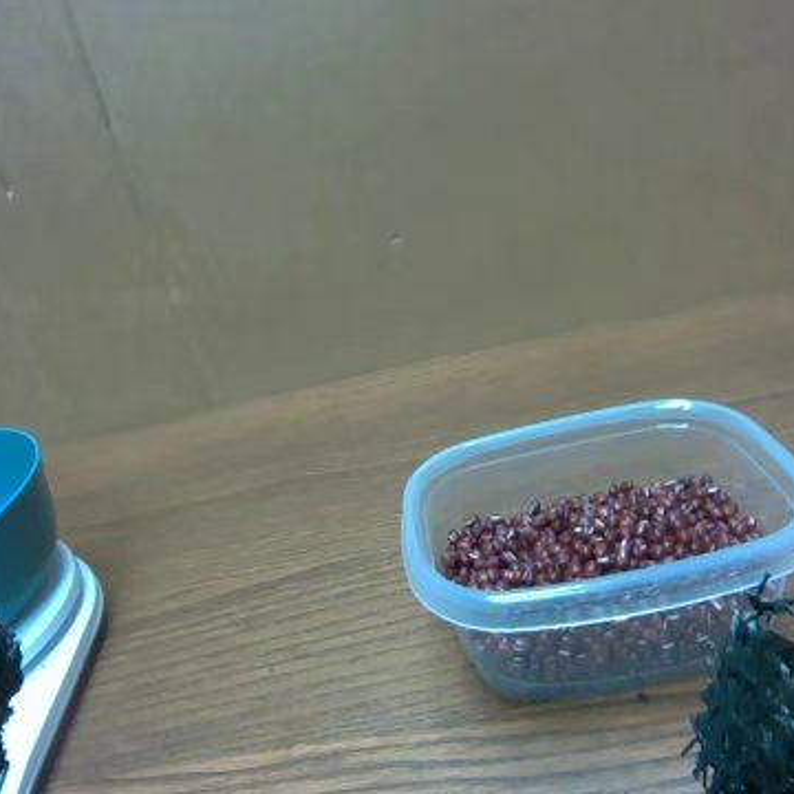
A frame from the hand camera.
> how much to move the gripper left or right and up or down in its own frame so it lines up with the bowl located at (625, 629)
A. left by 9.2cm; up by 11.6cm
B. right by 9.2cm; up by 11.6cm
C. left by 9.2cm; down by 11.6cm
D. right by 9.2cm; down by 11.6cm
D.
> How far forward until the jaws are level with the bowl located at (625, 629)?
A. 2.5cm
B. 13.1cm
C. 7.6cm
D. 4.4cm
B.
